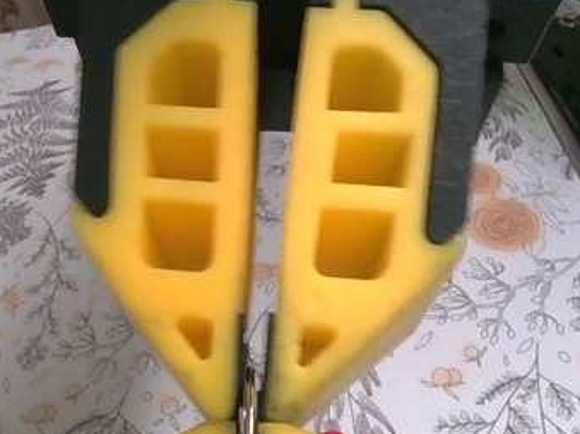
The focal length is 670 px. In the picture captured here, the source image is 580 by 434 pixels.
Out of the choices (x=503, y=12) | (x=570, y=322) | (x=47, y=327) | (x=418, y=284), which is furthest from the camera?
(x=47, y=327)

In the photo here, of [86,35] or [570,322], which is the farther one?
[570,322]

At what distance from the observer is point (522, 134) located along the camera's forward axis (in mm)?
439

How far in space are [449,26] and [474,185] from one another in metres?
0.324

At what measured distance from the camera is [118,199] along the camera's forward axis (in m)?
0.095

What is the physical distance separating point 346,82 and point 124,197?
0.126 feet

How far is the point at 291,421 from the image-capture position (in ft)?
0.305

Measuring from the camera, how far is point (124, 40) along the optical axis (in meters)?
0.099

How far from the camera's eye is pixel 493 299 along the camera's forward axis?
1.152 ft

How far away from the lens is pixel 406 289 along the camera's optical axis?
0.308 ft

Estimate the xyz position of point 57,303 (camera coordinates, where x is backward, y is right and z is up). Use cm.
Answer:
(-38.5, -13.8, -5.1)

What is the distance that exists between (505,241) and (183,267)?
0.986 ft

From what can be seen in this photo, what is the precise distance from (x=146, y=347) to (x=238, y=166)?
0.280m

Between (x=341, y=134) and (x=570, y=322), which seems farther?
(x=570, y=322)

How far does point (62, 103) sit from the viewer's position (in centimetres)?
54.1

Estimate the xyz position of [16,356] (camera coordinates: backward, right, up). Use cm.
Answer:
(-36.0, -15.3, -7.8)

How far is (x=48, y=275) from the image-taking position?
0.402 metres
